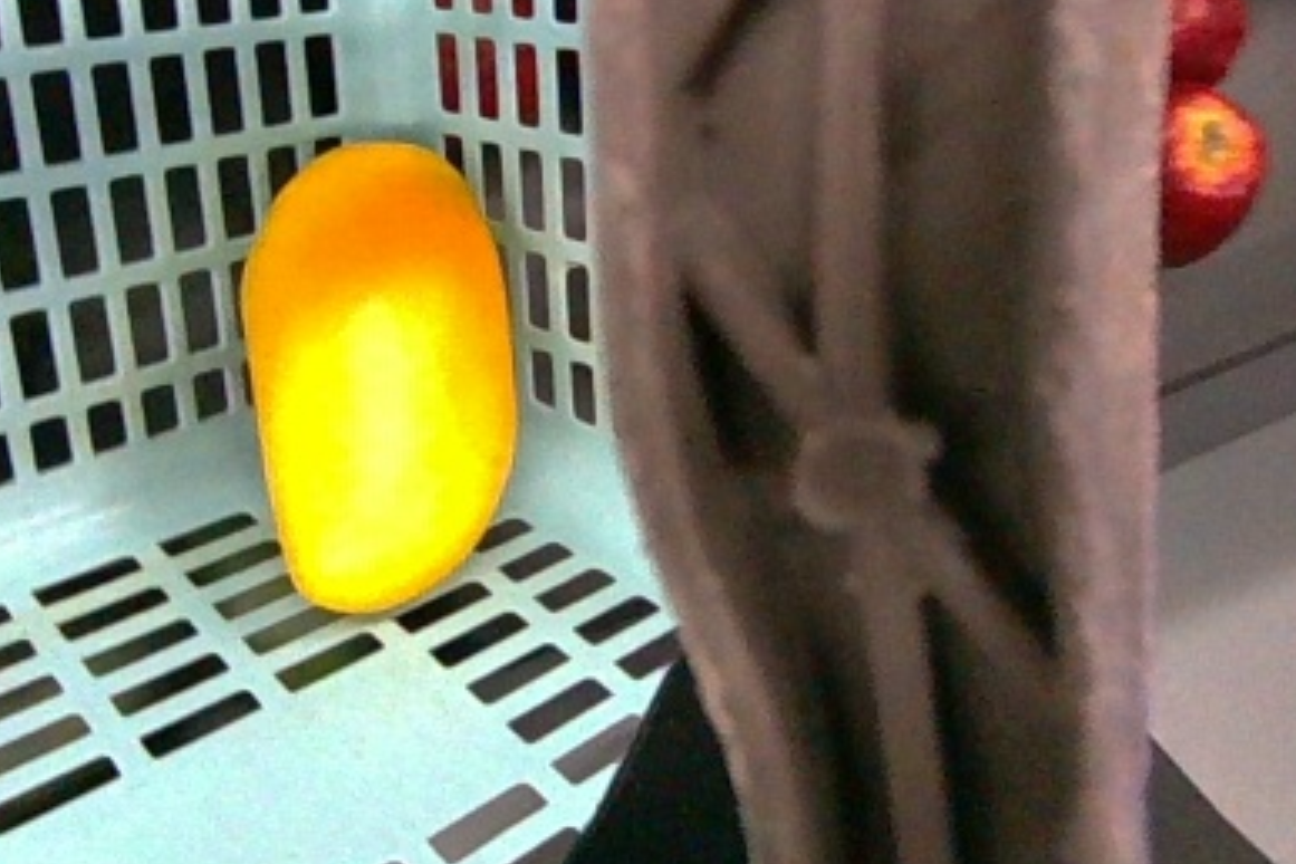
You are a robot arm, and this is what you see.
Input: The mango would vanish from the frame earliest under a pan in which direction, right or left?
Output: Right.
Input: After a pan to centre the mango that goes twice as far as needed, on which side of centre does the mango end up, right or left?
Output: Right.
